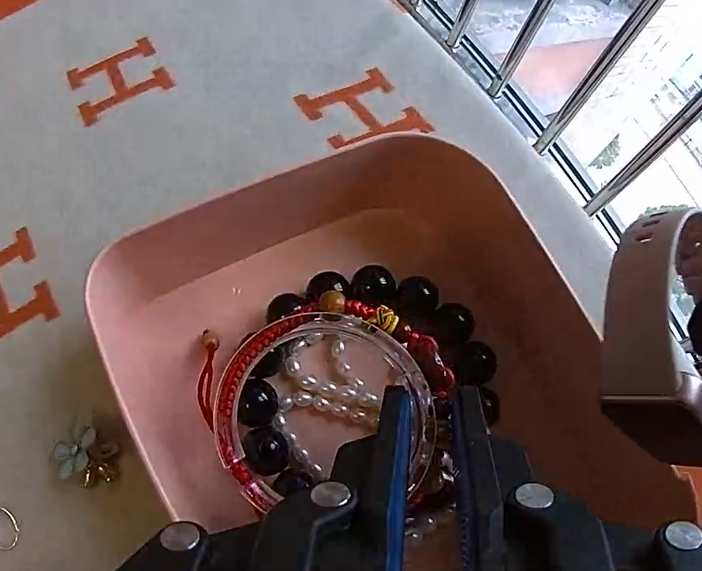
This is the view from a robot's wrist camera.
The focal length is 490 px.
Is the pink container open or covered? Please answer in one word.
Open
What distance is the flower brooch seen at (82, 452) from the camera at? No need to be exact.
13 cm
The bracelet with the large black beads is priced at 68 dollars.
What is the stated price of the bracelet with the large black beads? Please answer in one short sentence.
The stated price of the bracelet is 68 dollars.
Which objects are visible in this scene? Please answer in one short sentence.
A pink container holding beaded, red and clear bracelets is visible, along with a flower-shaped ornament, a ring-like item, a watch with a pale strap, metal bars and a black gripper.
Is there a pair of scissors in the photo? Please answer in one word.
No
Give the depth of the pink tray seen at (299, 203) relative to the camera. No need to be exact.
16 cm
